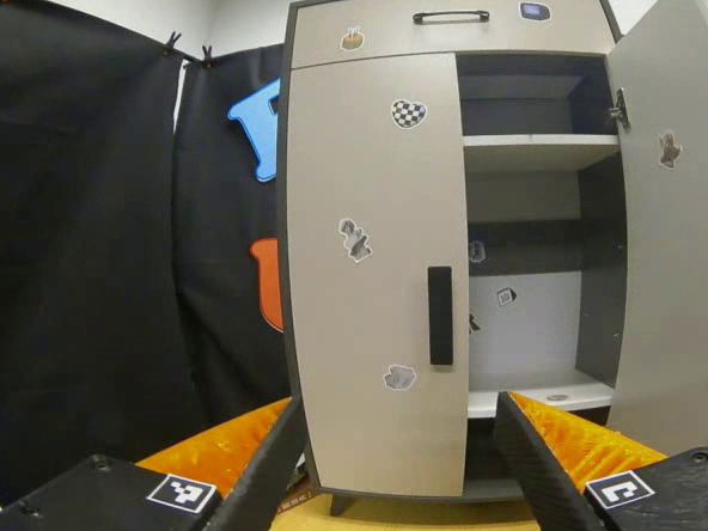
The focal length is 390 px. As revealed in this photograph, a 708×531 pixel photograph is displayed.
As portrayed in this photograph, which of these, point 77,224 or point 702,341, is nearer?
point 702,341

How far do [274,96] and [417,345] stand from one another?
92.2cm

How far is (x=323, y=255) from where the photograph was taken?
51.6 centimetres

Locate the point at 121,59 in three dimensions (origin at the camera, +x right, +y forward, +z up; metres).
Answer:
(-0.689, 0.782, 0.624)

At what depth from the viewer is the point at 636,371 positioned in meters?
0.381

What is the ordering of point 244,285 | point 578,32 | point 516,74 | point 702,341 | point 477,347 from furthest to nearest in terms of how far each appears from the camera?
point 244,285 > point 477,347 > point 516,74 > point 578,32 > point 702,341

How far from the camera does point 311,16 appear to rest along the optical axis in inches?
19.31

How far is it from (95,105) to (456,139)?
92.1 centimetres

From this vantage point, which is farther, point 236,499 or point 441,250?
point 441,250

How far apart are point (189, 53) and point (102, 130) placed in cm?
51.9

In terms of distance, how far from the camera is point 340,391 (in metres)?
0.537

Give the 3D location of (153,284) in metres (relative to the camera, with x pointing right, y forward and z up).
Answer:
(-0.565, 0.974, -0.069)

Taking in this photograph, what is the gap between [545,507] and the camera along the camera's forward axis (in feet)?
0.261

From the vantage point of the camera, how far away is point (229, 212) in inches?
42.48

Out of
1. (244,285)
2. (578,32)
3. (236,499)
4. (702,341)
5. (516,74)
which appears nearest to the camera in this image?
(236,499)

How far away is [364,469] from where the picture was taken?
552 millimetres

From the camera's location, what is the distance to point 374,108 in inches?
18.82

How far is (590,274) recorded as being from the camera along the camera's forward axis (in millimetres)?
617

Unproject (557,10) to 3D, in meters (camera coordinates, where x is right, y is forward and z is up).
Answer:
(0.292, 0.389, 0.433)

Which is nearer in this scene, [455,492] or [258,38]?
[455,492]

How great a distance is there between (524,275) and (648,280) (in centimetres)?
35.3

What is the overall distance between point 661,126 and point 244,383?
4.074 ft

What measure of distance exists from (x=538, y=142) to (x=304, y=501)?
33.57 inches
